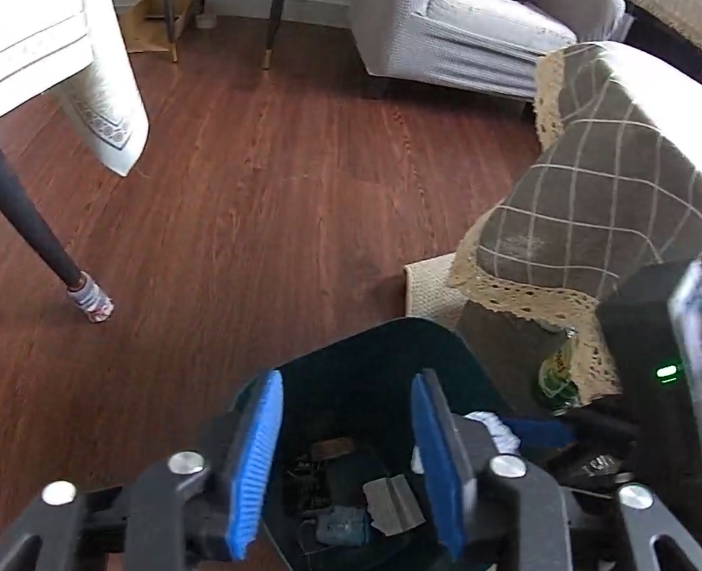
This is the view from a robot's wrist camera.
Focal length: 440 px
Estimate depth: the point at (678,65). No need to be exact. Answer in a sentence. From where the picture was taken, the point at (678,65) is about 1.27 m away.
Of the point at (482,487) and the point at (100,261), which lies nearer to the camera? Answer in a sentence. From the camera's viewpoint, the closer of the point at (482,487) and the point at (100,261) is the point at (482,487).
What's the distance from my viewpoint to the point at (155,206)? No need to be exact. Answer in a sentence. The point at (155,206) sits 0.79 m from the camera.
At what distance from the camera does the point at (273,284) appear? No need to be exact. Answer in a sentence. The point at (273,284) has a depth from the camera of 0.74 m.
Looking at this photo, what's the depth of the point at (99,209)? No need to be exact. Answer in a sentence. The point at (99,209) sits 0.76 m from the camera.
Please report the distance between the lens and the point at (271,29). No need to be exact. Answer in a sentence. Along the camera's viewing axis, the point at (271,29) is 1.11 m out.
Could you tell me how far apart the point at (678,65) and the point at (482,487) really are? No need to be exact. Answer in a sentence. The 3D distance between the point at (678,65) and the point at (482,487) comes to 2.00 m.
